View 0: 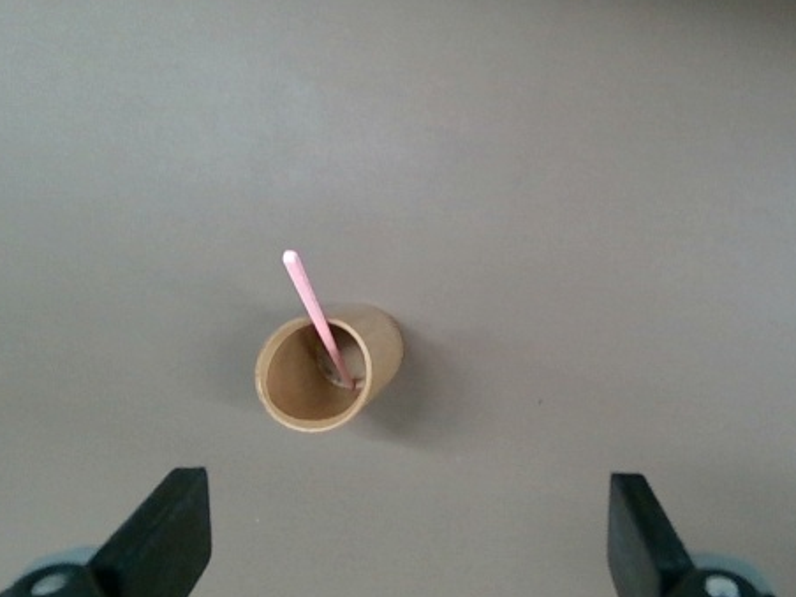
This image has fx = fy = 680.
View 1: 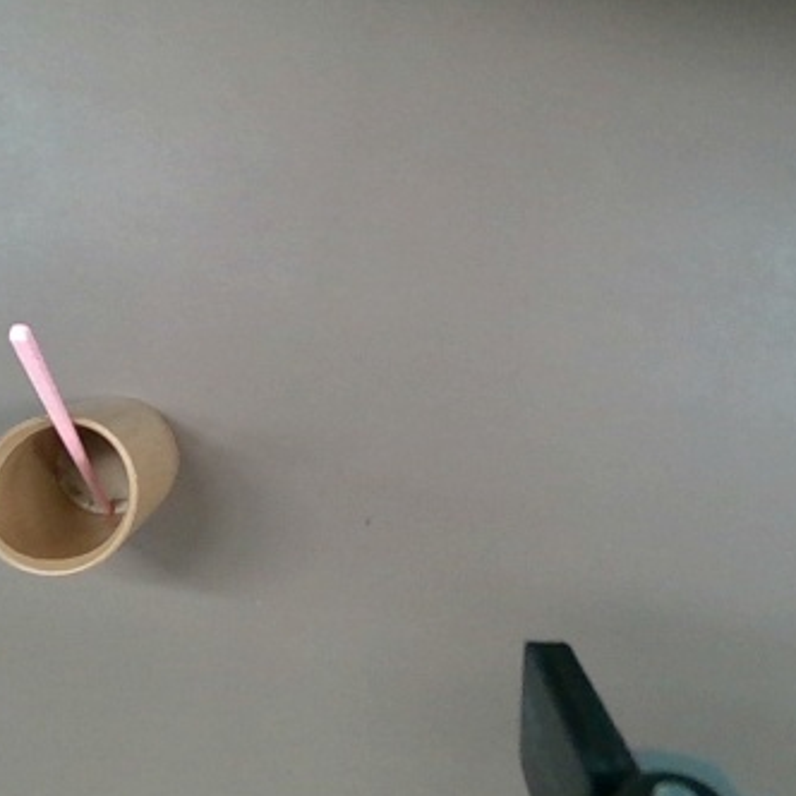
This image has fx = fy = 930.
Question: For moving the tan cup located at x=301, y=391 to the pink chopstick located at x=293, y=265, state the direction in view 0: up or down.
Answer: up

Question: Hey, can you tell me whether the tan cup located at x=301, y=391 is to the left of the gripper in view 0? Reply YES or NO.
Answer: YES

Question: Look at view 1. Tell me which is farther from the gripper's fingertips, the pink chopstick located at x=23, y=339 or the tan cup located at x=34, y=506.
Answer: the tan cup

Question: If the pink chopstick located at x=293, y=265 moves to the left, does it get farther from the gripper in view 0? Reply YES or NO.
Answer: YES

